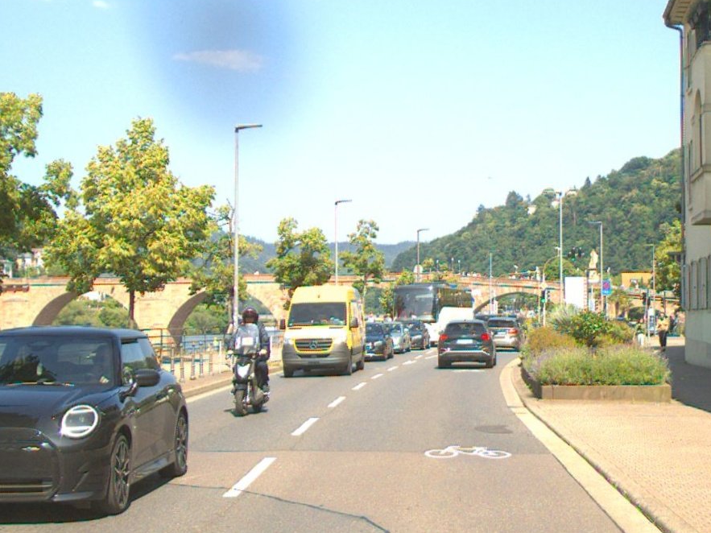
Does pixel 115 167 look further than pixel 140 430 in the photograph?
Yes

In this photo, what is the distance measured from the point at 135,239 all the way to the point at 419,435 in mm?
28470

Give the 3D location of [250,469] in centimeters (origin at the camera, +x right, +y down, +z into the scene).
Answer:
(-104, 194, 1304)

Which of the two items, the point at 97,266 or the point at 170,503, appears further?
the point at 97,266

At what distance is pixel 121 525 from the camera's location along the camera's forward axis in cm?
958

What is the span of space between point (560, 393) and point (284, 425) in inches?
283

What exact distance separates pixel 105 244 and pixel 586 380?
2474 cm

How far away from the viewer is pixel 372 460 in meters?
13.9

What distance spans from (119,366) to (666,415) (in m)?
10.6

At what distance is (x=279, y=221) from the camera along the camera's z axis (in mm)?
68401

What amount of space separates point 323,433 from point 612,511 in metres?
7.13

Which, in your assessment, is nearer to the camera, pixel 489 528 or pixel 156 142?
pixel 489 528

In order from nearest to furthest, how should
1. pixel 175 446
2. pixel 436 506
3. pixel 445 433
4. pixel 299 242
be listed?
pixel 436 506 < pixel 175 446 < pixel 445 433 < pixel 299 242

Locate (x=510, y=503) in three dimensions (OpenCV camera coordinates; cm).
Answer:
(129, 189, 1076)

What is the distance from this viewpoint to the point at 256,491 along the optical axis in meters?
11.5

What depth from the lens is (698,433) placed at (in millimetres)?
16924

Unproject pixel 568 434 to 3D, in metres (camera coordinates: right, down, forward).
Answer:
(2.76, 2.08, 16.64)

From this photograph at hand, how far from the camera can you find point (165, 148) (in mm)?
44167

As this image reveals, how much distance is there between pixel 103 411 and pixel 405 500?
101 inches

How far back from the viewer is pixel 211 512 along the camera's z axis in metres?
10.1

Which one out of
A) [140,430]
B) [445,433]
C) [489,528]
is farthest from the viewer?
[445,433]

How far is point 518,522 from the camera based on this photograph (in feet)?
31.7

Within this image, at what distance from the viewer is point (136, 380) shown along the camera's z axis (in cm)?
1165
